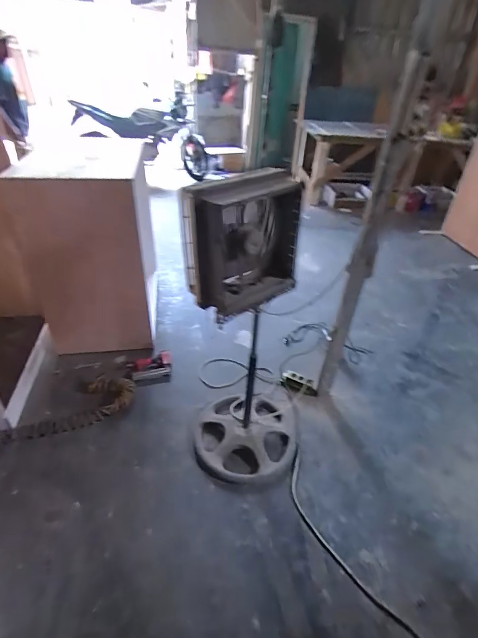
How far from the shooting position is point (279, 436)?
1683 mm

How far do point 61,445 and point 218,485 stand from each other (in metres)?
0.72

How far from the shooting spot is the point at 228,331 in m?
2.30

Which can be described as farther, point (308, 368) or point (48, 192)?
point (308, 368)

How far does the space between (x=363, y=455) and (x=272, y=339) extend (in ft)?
2.83

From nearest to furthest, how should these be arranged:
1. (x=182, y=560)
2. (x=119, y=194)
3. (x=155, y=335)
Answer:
(x=182, y=560), (x=119, y=194), (x=155, y=335)

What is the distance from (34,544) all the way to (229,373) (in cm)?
111.8

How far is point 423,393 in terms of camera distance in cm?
196.5

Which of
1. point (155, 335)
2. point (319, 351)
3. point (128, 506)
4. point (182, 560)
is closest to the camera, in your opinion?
point (182, 560)

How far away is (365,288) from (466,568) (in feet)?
5.34

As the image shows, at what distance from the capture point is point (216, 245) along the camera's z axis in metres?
1.10

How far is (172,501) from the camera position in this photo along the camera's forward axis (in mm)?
1425

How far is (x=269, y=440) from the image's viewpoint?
1672mm

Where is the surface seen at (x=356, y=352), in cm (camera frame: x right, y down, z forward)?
(70.4, 20.1, 210.7)

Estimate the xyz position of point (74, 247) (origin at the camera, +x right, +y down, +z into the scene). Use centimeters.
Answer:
(-83.0, -36.0, 182.0)

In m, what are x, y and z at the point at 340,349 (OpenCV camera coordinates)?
(0.481, 0.146, 1.677)

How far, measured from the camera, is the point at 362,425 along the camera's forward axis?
179.2 centimetres

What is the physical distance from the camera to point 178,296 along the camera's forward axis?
8.326 ft

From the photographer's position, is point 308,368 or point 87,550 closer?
point 87,550

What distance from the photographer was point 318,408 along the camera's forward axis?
1775 mm

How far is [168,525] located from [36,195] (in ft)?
4.92

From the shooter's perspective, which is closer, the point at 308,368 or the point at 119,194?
the point at 119,194

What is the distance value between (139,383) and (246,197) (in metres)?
1.26
